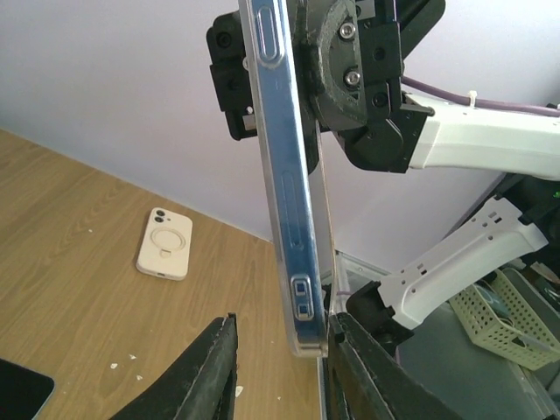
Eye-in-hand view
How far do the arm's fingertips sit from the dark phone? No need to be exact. 36cm
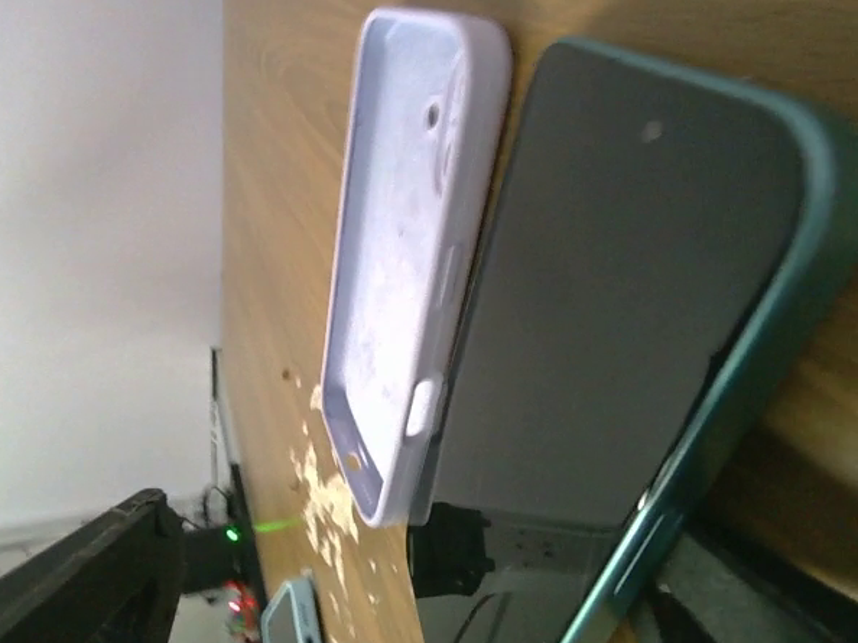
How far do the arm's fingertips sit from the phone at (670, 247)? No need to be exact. 6cm
